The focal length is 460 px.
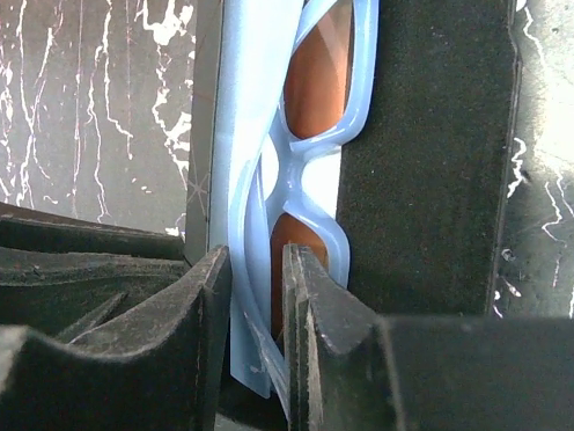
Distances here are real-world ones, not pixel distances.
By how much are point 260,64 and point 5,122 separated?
0.217 m

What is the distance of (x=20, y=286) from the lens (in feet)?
0.410

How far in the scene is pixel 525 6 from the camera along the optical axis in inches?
4.99

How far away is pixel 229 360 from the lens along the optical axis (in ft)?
0.480

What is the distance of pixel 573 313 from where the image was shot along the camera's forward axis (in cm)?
12.5

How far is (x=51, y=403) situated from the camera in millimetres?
33

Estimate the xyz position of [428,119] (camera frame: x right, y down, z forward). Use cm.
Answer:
(4.5, -3.0, 14.2)

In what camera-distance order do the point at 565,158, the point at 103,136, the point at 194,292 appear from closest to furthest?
the point at 194,292 → the point at 565,158 → the point at 103,136

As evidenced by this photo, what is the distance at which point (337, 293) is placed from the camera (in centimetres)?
10.0

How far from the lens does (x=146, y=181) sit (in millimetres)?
210

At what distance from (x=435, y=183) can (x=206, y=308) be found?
0.085 metres

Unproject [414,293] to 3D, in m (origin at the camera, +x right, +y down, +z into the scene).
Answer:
(0.041, 0.025, 0.147)

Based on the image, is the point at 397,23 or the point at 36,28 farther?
the point at 36,28

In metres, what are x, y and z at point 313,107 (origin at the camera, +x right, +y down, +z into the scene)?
(0.008, -0.034, 0.144)

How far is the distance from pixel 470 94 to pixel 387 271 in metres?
0.061

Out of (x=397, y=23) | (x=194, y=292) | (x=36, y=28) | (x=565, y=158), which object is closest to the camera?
(x=194, y=292)

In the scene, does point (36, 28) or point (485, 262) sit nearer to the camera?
point (485, 262)

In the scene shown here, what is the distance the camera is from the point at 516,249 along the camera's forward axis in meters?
0.131

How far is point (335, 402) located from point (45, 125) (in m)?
0.248

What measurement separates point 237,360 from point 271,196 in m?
0.053

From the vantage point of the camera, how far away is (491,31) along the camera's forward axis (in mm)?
132

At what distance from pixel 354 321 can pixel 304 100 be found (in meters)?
0.084

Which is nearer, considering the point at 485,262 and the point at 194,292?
the point at 194,292
